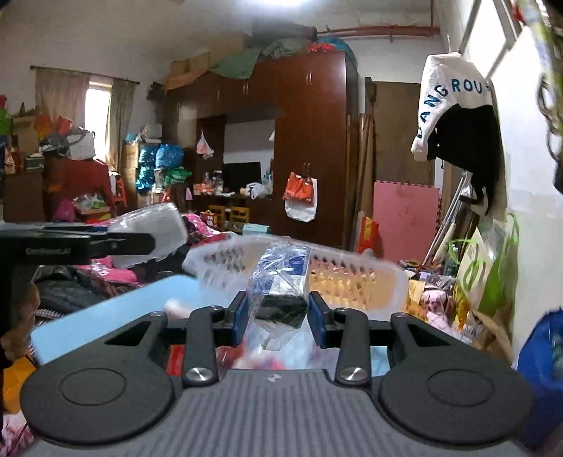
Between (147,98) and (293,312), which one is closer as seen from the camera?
(293,312)

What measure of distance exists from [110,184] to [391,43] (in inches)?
152.42

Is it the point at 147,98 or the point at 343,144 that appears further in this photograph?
the point at 147,98

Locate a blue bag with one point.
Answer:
(545, 352)

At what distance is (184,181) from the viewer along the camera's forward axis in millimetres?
3130

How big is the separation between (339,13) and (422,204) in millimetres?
2437

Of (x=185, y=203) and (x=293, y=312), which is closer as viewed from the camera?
(x=293, y=312)

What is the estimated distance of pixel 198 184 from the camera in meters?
3.198

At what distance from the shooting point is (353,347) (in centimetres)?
6.9

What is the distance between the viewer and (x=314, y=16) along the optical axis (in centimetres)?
232.2

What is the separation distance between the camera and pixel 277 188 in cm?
267.9

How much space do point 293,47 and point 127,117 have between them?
2.532m

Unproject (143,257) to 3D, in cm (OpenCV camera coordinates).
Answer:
(-11.1, 1.8, 19.4)

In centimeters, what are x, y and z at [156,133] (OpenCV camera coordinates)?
(-179.8, -149.7, 331.5)

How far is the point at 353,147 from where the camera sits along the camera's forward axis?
240.8 centimetres

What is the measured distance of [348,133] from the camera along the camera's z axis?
7.549 ft

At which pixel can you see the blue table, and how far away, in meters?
[106, 316], 0.367 meters

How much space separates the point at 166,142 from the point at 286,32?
2.218 m

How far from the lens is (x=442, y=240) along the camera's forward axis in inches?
60.60
